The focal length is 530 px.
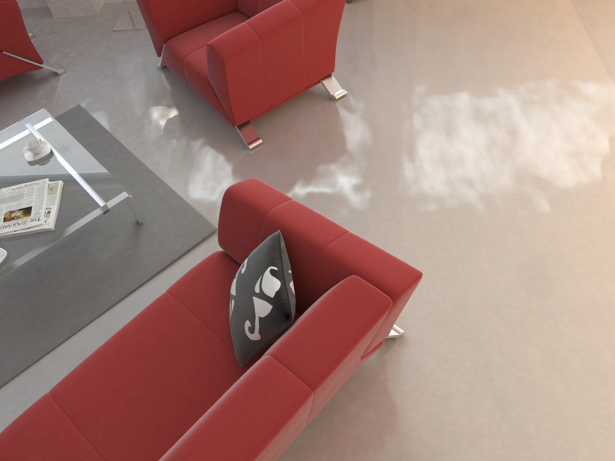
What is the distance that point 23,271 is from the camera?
2955mm

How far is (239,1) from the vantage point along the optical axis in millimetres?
3724

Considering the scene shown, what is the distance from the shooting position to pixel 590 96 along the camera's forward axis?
3439 millimetres

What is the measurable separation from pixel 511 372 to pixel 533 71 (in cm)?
224

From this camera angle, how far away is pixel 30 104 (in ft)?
12.9

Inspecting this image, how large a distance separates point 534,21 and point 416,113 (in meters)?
1.38

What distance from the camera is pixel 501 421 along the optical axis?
2.24 meters

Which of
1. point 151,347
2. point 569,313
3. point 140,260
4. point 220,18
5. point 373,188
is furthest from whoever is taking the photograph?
point 220,18

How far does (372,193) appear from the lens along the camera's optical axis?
309 centimetres

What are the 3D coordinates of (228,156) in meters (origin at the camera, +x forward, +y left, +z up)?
(3.39, 0.50, 0.47)

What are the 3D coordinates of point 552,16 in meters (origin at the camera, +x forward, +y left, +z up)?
(4.03, -1.85, 1.62)

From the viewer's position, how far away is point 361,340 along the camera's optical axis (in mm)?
1737

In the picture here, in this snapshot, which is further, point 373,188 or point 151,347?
point 373,188

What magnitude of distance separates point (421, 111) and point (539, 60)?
3.21 feet

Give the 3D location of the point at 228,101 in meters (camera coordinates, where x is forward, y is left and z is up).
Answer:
(3.22, 0.48, 0.78)

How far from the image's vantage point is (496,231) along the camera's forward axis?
9.33 ft

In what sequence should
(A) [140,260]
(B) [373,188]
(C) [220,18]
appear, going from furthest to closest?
(C) [220,18]
(B) [373,188]
(A) [140,260]

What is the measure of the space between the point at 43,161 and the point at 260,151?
127 centimetres

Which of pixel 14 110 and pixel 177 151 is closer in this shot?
pixel 177 151

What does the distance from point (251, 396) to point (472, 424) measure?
43.1 inches

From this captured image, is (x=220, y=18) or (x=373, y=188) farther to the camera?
(x=220, y=18)

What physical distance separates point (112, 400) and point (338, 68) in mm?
2762

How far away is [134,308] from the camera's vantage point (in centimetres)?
275
